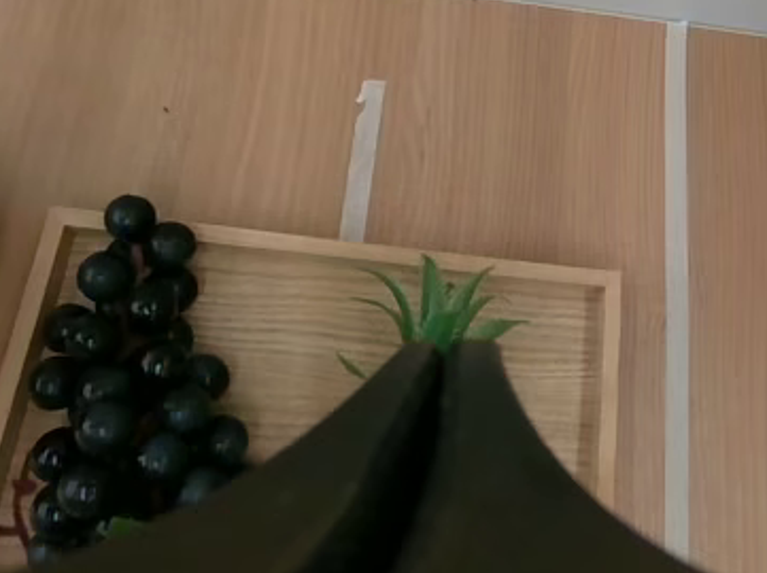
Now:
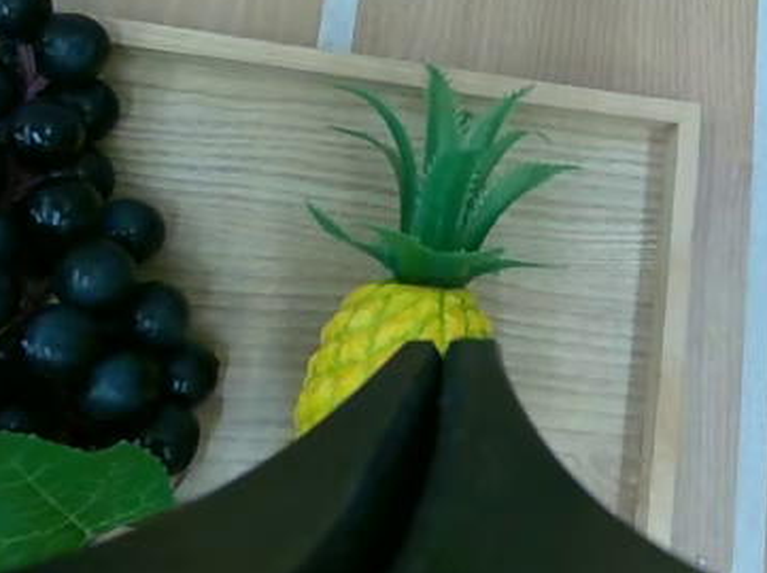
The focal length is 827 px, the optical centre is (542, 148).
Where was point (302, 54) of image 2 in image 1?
[330, 244]
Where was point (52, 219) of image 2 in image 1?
[155, 370]
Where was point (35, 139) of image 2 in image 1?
[145, 312]
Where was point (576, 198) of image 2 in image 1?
[532, 345]
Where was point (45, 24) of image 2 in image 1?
[153, 230]
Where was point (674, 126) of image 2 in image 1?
[602, 288]
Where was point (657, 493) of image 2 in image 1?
hidden
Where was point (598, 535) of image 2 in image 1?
on the gripper
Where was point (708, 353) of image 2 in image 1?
[638, 463]
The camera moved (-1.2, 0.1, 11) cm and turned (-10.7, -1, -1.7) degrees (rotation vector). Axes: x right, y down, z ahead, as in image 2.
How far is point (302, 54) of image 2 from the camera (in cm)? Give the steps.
Same point in image 1: (330, 244)
Lens distortion: small
Without the rotation = (330, 244) rotated by (10.7, 1, 1.7) degrees = (346, 83)
Shift in x = 346 − 302 = 44 px
Pixels from centre = 346 − 542 = -196 px
Depth = (focal length × move right − pixels from centre × move ahead) / shift = (827 × (-1.2) − (-196) × 11) / 44 = (-992.4 − (-2156)) / 44 = 1163.6 / 44 = 26.4 cm
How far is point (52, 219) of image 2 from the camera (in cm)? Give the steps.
Same point in image 1: (155, 370)
Lens distortion: small
Without the rotation = (155, 370) rotated by (10.7, 1, 1.7) degrees = (180, 199)
Shift in x = 180 − 52 = 128 px
Pixels from centre = 180 − 542 = -362 px
Depth = (focal length × move right − pixels from centre × move ahead) / shift = (827 × (-1.2) − (-362) × 11) / 128 = (-992.4 − (-3982)) / 128 = 2989.6 / 128 = 23.4 cm
